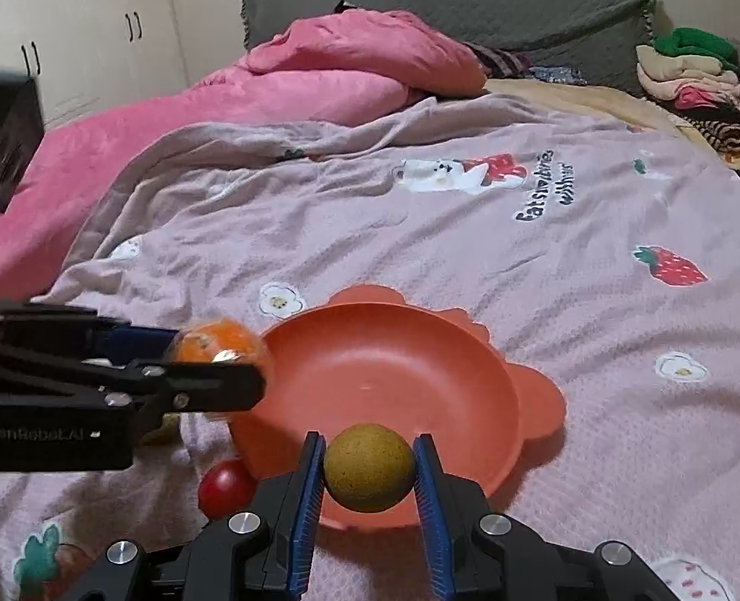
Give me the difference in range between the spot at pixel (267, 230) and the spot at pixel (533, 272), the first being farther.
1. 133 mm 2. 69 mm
2

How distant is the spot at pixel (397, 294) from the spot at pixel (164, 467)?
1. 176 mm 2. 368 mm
1

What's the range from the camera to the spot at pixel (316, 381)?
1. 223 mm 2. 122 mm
1

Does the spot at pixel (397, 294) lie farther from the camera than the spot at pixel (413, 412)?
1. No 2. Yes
2

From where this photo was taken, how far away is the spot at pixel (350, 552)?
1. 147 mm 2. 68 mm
1

